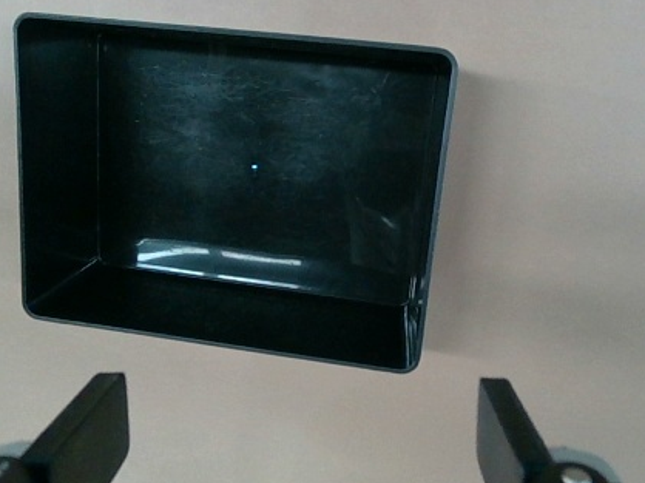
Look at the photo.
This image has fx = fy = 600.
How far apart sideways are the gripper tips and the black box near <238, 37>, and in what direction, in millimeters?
Close to 72 mm to the left.
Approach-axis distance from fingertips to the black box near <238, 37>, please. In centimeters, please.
The black box near <238, 37>: 32.1 cm.
